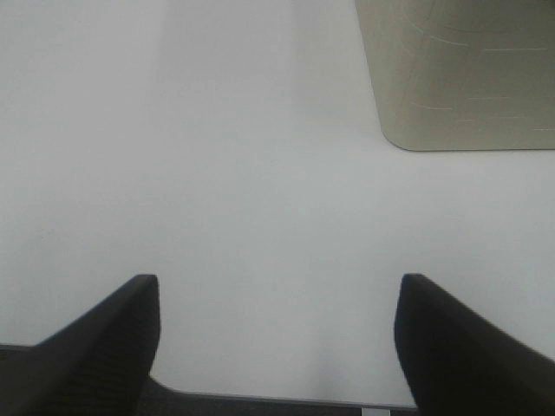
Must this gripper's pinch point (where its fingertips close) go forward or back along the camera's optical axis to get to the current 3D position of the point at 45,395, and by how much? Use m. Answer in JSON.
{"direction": "back", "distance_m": 0.056}

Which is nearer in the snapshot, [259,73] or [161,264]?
[161,264]

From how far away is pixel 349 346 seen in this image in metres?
0.32

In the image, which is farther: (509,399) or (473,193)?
(473,193)

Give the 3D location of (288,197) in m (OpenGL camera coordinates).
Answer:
(0.010, -0.004, -0.389)

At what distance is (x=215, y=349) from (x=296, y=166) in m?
0.18

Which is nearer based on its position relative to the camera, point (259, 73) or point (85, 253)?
point (85, 253)

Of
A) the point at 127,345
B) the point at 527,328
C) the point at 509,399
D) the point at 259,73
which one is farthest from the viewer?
the point at 259,73

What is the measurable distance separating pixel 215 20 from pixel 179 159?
0.21 metres

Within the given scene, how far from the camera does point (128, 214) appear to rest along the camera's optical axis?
377 millimetres

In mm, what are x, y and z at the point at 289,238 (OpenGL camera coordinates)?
(10, -39, -366)

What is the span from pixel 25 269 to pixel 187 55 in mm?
279

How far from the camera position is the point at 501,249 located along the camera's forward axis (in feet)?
1.19

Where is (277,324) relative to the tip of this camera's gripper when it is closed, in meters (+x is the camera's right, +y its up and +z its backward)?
(0.000, -0.067, -0.205)

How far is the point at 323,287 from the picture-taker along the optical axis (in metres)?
0.34

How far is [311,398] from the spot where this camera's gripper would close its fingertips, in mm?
209

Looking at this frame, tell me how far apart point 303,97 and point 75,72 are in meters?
0.25

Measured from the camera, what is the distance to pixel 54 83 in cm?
46.5

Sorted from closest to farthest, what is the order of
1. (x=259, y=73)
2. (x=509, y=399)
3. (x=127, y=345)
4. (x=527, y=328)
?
(x=509, y=399) < (x=127, y=345) < (x=527, y=328) < (x=259, y=73)

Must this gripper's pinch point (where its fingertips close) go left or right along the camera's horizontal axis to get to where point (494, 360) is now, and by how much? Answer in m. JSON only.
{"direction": "right", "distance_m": 0.038}

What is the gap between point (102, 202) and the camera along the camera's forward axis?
0.38 m

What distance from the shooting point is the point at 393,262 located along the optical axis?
354 mm

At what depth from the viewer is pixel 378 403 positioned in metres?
0.30

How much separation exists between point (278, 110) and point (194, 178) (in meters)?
0.12

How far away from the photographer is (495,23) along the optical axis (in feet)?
0.96

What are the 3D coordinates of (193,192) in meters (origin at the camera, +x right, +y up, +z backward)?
(-0.075, 0.000, -0.390)
